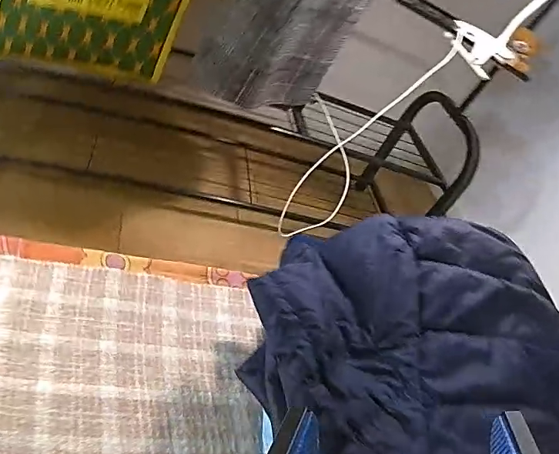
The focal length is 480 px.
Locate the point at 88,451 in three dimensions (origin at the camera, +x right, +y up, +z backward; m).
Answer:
(-0.135, -0.137, -0.270)

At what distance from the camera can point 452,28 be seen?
0.761 meters

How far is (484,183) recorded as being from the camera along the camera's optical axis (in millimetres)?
1413

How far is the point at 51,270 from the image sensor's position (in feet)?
1.206

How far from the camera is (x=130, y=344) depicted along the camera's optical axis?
1.139ft

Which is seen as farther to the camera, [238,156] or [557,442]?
[238,156]

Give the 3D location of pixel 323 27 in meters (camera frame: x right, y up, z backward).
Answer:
(0.052, 0.311, -0.691)

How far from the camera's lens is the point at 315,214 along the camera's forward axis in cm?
115.8

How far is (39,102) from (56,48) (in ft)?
1.141

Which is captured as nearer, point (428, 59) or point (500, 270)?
point (500, 270)

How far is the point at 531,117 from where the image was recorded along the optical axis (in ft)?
4.165

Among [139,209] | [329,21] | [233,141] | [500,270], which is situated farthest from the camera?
[233,141]

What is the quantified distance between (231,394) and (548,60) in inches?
54.94

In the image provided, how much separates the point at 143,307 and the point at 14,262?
123 millimetres

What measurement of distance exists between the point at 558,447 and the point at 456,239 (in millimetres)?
182

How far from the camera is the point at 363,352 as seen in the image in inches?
10.78

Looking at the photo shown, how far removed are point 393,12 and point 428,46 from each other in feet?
0.552

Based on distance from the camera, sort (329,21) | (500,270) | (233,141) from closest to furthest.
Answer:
(500,270), (329,21), (233,141)

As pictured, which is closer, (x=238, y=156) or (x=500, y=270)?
(x=500, y=270)

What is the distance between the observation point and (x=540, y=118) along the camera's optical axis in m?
1.235

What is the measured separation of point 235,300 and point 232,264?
1.735ft

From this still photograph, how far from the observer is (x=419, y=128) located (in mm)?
1293

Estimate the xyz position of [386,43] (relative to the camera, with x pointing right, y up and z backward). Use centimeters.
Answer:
(27.9, 53.9, -127.8)
